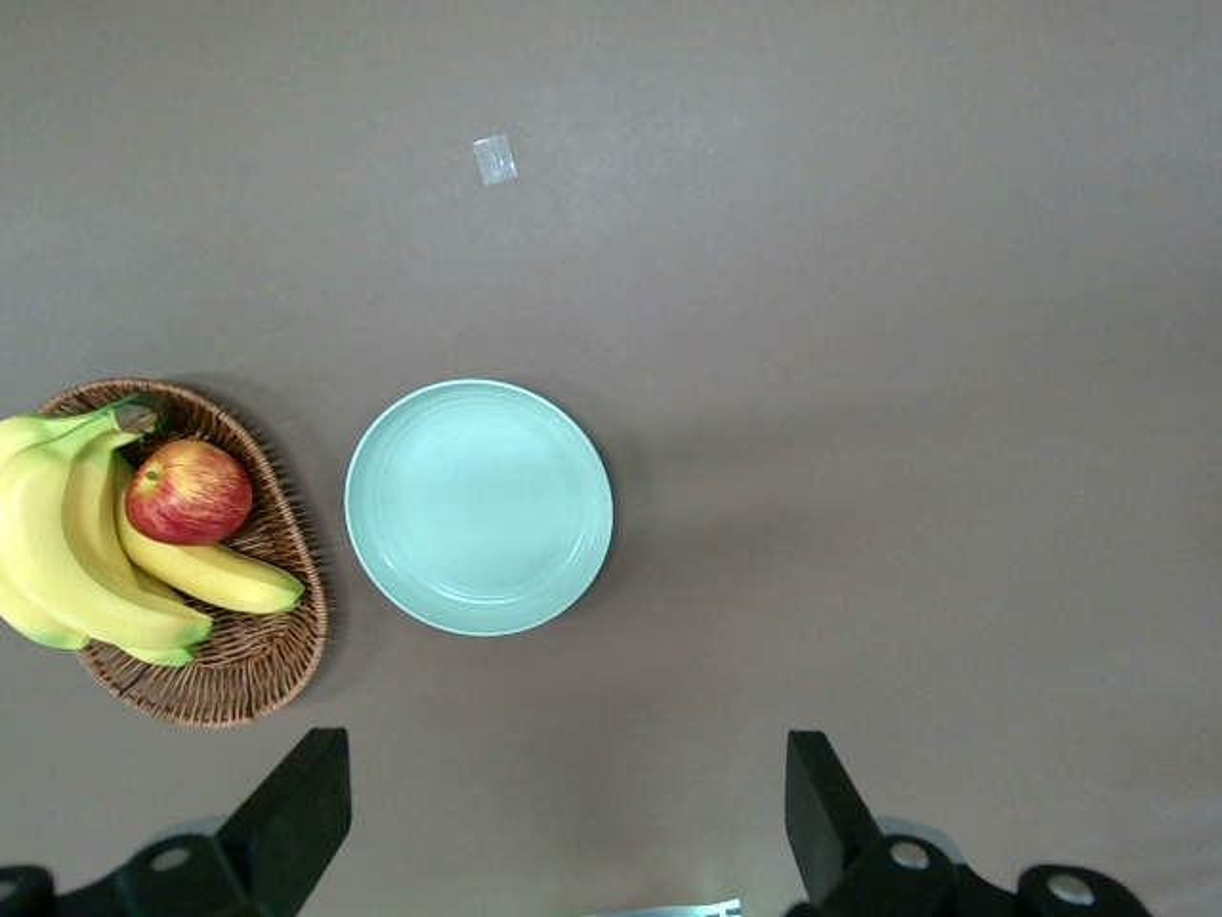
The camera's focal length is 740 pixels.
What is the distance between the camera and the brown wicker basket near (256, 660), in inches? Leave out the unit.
23.5
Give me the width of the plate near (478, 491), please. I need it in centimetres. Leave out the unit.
19.9
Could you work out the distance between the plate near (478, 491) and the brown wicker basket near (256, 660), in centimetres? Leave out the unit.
23.4
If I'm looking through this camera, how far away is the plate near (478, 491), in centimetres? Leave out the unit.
56.2
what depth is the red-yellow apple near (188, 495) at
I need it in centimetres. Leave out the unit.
49.7
